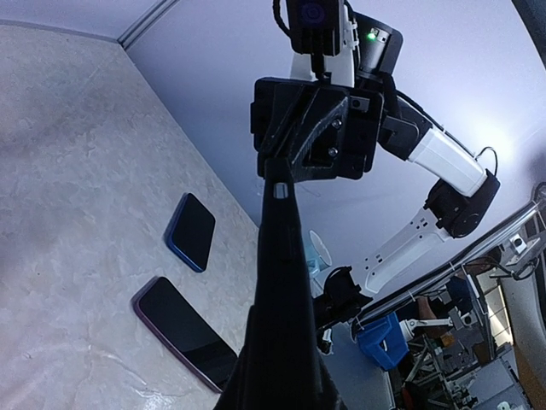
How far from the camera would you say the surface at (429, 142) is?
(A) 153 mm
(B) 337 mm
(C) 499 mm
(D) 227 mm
(B) 337 mm
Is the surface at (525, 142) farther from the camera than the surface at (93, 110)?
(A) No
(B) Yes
(B) Yes
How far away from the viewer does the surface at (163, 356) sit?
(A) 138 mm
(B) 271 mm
(B) 271 mm
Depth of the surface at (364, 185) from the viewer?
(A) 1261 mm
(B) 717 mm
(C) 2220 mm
(B) 717 mm
